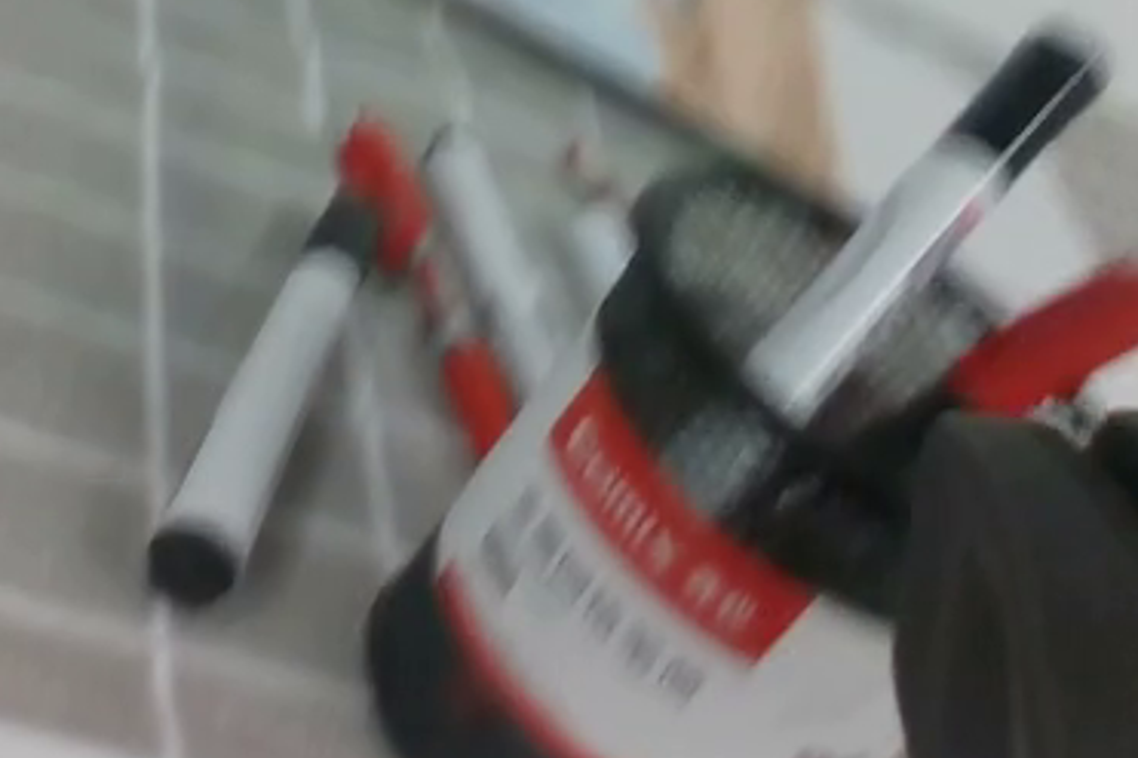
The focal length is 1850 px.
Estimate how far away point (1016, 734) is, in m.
0.087
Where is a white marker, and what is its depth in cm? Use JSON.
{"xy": [210, 526], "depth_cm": 30.9}
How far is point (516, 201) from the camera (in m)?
0.499
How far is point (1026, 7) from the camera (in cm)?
86.2
